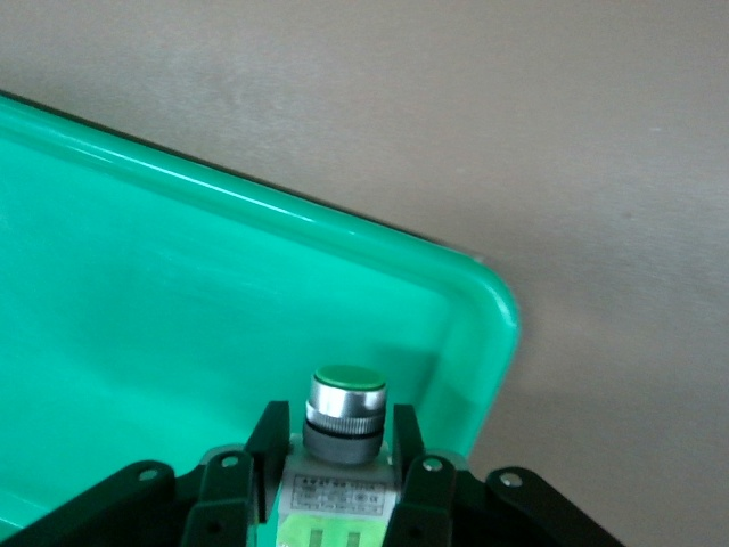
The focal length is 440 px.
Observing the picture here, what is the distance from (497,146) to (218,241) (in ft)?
0.407

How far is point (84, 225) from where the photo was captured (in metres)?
0.202

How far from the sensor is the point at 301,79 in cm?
17.6

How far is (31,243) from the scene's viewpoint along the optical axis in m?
0.208

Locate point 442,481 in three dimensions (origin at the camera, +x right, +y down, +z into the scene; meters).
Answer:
(0.019, 0.051, 0.110)

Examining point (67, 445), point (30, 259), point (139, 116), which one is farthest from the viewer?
point (67, 445)

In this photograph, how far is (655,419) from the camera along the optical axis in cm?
18.8

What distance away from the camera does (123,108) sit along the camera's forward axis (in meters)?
0.188

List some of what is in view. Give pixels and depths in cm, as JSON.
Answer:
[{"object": "green tray", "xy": [478, 343], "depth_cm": 17.1}, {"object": "green-capped button", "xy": [344, 414], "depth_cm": 13.9}]

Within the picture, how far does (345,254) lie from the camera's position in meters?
0.185

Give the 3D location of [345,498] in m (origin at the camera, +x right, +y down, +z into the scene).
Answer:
(-0.007, 0.068, 0.136)

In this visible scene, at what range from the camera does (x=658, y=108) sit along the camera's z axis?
0.532 feet

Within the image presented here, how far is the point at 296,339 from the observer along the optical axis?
20.1 centimetres

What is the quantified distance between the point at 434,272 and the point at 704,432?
0.139 meters

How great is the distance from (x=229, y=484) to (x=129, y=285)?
0.442 ft

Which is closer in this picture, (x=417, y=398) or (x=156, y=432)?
(x=417, y=398)

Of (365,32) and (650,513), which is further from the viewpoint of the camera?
(650,513)

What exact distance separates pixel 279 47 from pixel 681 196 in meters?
0.167
